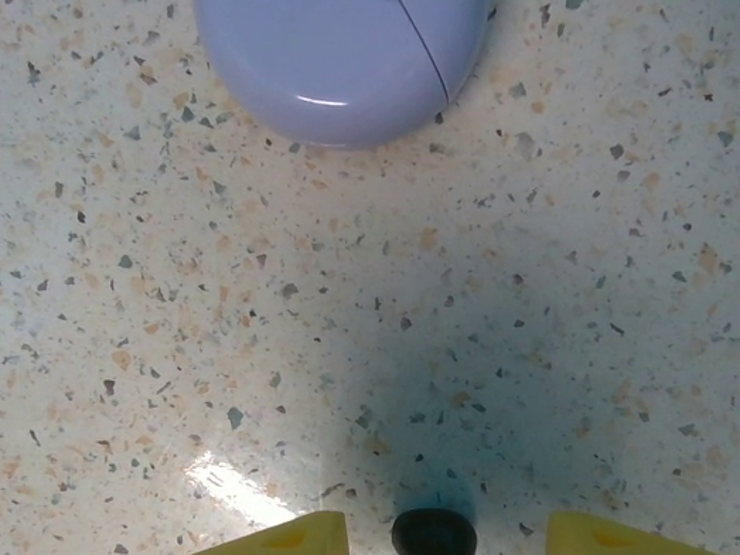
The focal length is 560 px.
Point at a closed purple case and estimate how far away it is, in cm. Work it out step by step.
Location: (344, 51)
Edges: (212, 67), (473, 67)
Apparent size = 473 - 212 = 261 px
True size: about 4.4 cm
Depth = focal length * true size / apparent size = 560 * 4.4 / 261 = 9.4 cm
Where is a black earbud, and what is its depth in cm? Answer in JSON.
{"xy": [436, 552], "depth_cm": 10.4}
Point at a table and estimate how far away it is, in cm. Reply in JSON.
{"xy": [662, 271], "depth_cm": 10.5}
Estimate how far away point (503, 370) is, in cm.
10.9
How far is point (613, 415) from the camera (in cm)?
10.8
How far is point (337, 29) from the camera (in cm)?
8.7
